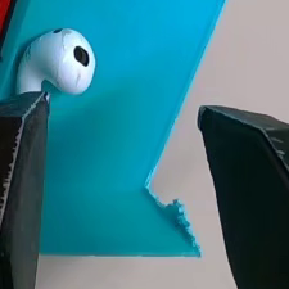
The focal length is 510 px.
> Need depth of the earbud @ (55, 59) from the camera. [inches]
4.4 inches
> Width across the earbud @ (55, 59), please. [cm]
1.7 centimetres
